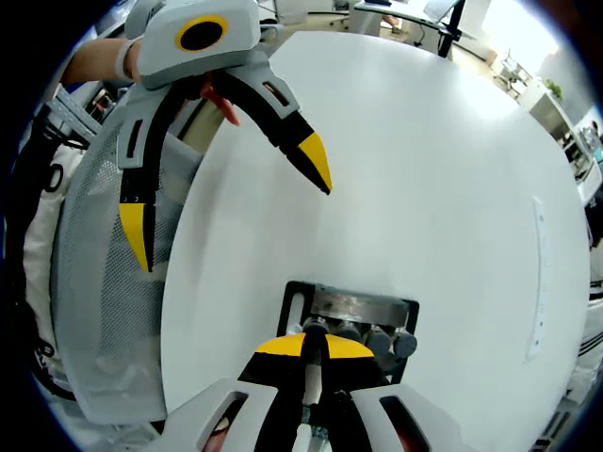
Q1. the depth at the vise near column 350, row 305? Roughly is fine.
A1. Around 0.14 m.

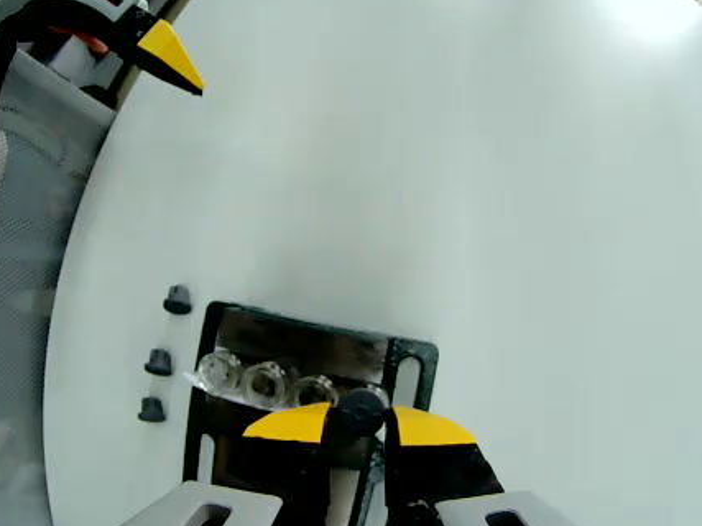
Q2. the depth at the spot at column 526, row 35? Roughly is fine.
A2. Around 0.23 m.

